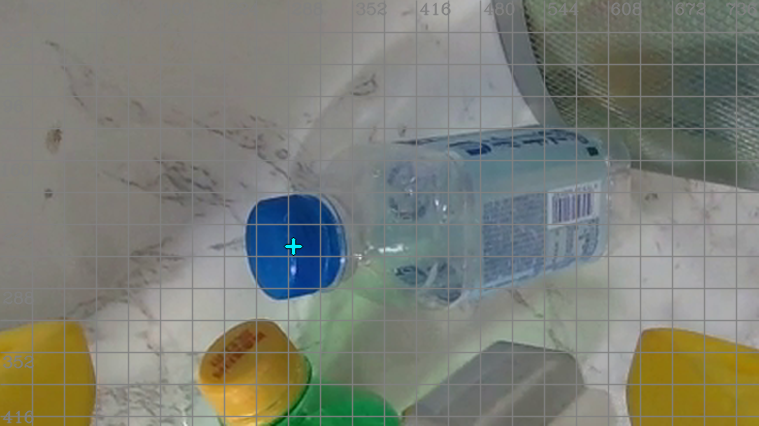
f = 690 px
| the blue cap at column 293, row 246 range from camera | 20.6 centimetres |
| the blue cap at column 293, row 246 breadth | 3.1 centimetres |
